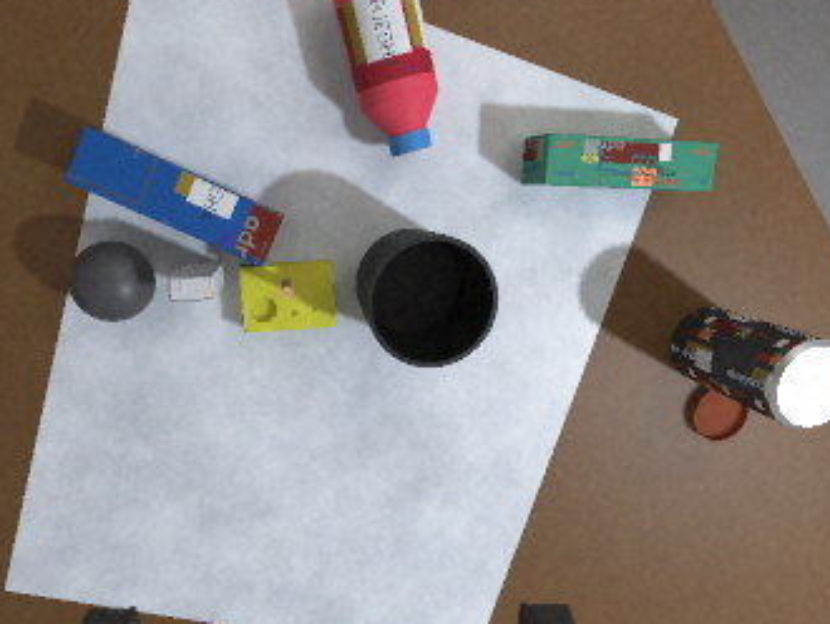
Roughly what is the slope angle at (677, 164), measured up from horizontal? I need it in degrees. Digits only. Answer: 0
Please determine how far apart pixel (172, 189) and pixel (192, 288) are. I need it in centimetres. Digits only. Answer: 7
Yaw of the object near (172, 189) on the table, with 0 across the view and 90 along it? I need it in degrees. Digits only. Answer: 26
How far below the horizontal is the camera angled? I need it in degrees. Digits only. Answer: 73
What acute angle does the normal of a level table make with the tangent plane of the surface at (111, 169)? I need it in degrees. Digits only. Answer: 90
